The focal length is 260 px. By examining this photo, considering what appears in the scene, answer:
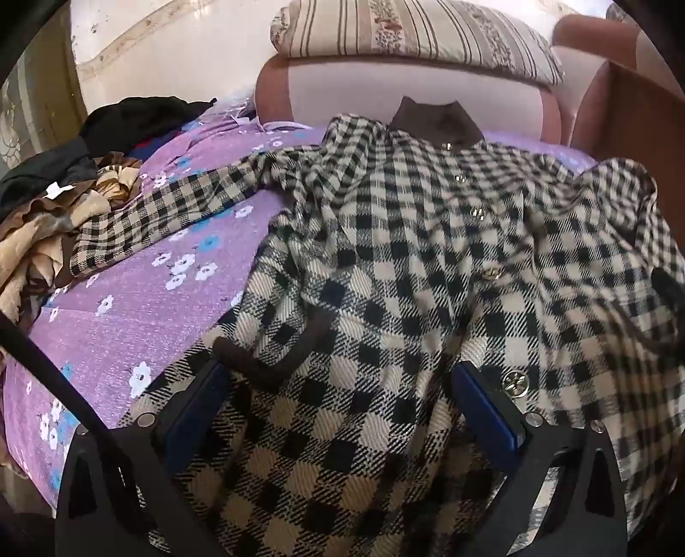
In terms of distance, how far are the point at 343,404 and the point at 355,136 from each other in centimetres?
32.0

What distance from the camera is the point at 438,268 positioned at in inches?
6.36

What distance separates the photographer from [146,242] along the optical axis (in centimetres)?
23.0

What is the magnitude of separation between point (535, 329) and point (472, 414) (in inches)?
2.63

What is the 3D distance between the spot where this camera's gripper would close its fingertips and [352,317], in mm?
21

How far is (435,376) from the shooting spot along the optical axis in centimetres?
11.7

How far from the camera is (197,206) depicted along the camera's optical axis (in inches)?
10.33

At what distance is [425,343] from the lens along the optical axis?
0.438ft

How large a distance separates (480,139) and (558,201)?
196 millimetres

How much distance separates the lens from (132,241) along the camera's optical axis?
233 millimetres

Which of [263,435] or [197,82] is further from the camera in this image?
[197,82]

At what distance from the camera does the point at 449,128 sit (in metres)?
0.343

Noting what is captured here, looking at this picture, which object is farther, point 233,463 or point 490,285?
point 490,285

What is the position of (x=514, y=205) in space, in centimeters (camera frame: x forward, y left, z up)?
(19.7, -16.2, 7.5)

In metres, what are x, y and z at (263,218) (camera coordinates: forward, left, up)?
(0.245, 0.075, 0.066)

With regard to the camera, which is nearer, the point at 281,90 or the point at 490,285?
the point at 490,285

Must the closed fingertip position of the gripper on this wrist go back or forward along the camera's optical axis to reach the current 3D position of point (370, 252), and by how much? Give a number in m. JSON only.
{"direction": "forward", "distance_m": 0.040}

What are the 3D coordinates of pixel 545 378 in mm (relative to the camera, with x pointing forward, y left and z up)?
(108, -115, -52)

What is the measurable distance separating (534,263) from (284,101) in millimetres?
561

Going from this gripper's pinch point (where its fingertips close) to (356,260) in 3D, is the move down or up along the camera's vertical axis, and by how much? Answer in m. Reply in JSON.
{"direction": "up", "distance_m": 0.049}

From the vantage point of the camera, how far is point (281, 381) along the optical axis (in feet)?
0.409

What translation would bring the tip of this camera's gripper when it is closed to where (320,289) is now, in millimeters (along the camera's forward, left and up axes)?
(8, 10, 33)

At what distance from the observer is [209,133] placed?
1.432ft

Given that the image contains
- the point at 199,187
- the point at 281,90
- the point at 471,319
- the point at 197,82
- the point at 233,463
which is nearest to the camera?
the point at 233,463

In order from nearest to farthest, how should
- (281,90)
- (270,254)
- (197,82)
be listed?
1. (270,254)
2. (281,90)
3. (197,82)

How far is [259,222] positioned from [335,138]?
16.2 cm

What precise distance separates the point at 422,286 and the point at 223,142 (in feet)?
1.599
